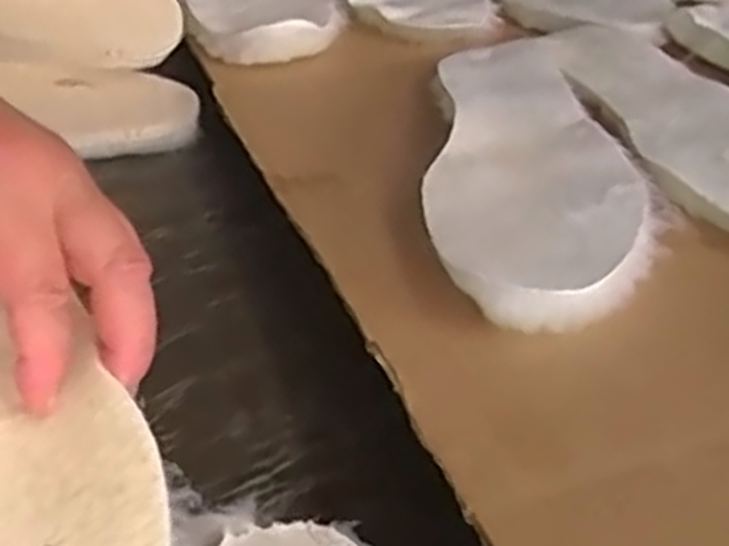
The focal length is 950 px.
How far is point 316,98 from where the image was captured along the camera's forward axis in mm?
585

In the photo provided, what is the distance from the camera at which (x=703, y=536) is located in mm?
272

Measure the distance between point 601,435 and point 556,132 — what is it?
0.687 ft

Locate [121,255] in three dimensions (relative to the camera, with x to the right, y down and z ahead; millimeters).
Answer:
(-78, -5, 314)

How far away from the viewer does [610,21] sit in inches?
23.90

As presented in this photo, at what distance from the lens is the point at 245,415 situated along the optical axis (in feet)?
1.328

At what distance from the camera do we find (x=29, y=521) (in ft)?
0.973

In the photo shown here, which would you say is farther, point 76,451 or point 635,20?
point 635,20

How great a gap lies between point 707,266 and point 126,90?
36.0 cm

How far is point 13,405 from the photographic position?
0.323m

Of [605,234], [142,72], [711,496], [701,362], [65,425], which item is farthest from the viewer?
[142,72]

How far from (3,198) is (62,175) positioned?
23 mm

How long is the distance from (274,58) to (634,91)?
21.3 cm

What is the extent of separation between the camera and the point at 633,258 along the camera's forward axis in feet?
1.226

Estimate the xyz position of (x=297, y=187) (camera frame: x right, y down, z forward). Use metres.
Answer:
(-0.032, -0.041, 0.463)

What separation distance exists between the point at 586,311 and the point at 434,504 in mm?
93

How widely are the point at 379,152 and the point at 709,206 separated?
17.2 centimetres

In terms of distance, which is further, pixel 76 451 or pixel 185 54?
pixel 185 54

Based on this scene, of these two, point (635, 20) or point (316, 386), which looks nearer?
point (316, 386)

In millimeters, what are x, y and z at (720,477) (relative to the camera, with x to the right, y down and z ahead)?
(112, 65, 293)

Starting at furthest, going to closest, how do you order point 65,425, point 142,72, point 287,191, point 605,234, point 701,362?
point 142,72 → point 287,191 → point 605,234 → point 701,362 → point 65,425

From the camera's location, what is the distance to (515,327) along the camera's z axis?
13.84 inches

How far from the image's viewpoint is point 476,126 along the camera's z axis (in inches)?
18.61
